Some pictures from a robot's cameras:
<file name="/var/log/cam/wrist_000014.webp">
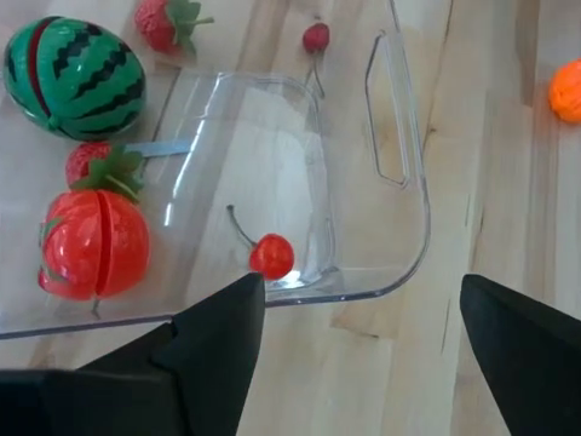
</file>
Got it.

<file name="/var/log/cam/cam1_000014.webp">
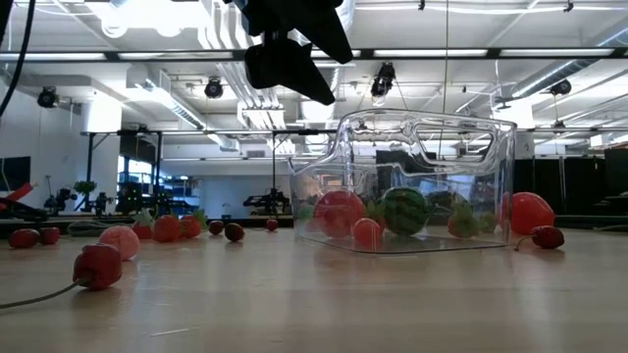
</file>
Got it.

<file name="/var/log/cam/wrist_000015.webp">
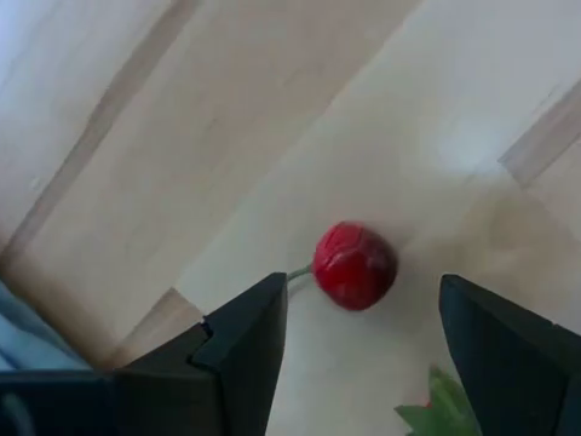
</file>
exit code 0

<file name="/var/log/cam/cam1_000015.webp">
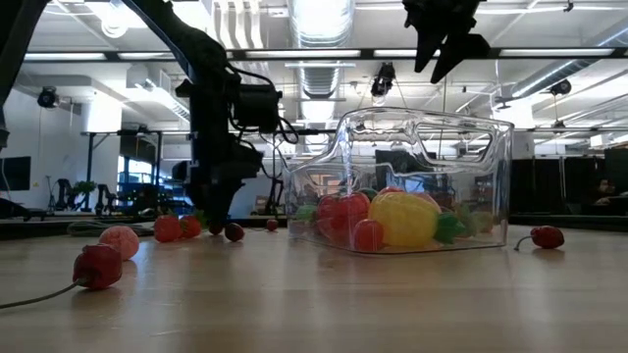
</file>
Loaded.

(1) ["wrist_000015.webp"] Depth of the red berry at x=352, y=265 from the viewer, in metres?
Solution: 0.100 meters
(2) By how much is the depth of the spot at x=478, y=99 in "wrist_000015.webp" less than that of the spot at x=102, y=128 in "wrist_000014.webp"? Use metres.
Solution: 0.113 meters
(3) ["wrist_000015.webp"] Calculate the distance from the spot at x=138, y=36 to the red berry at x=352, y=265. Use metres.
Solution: 0.087 meters
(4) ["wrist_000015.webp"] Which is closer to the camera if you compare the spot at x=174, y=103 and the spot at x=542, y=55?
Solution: the spot at x=542, y=55
